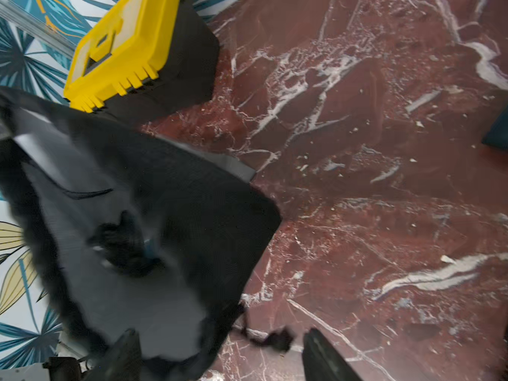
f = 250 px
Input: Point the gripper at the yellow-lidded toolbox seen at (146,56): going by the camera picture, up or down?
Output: up
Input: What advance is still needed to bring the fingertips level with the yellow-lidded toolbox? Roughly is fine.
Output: 40 cm
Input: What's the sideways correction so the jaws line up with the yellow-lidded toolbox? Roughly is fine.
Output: left 12 cm
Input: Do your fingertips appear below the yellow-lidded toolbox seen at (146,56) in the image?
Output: yes
